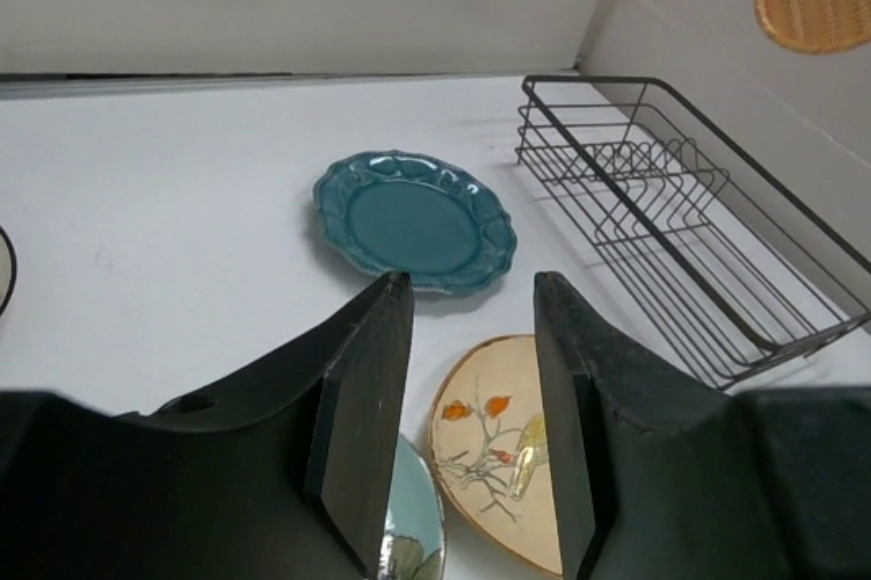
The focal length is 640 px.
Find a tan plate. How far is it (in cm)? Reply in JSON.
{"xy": [487, 443], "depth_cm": 48.3}
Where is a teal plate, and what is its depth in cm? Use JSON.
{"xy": [397, 211], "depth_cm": 64.9}
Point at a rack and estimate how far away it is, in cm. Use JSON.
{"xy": [724, 258], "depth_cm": 80.2}
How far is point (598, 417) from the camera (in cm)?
6.8
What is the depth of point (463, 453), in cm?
46.7
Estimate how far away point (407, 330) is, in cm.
14.5
